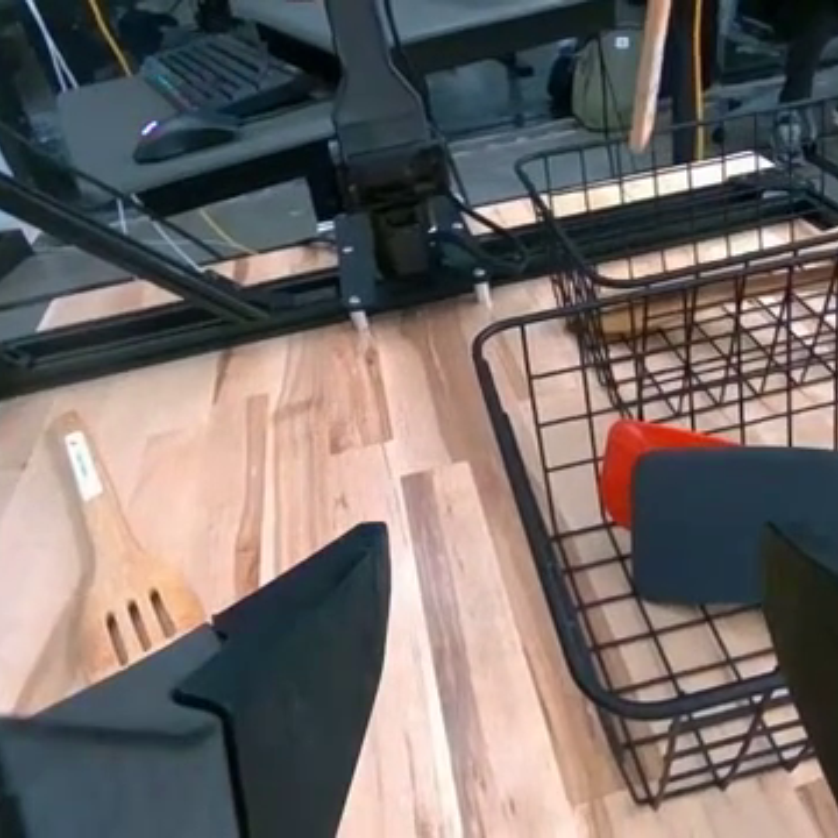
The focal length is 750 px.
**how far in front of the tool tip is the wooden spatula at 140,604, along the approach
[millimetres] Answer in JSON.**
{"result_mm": 253}

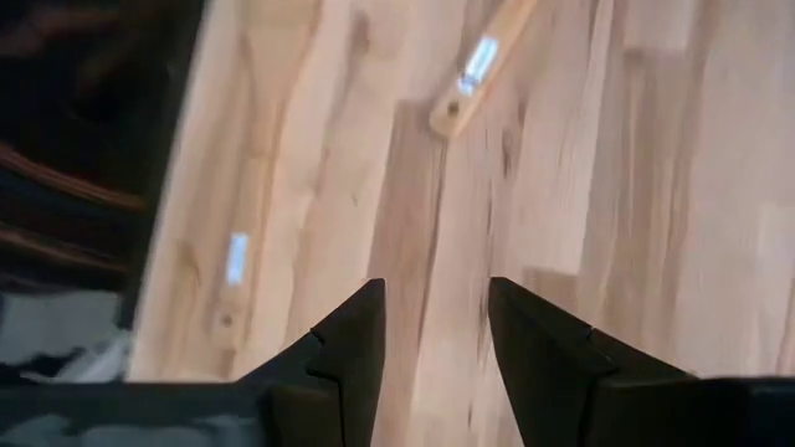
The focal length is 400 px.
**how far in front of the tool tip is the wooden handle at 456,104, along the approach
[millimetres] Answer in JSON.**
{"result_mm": 179}

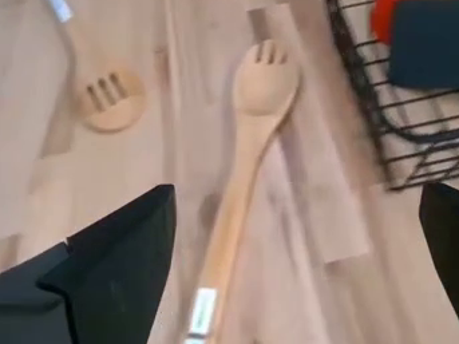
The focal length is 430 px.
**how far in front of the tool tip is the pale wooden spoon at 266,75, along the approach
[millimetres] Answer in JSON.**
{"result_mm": 303}

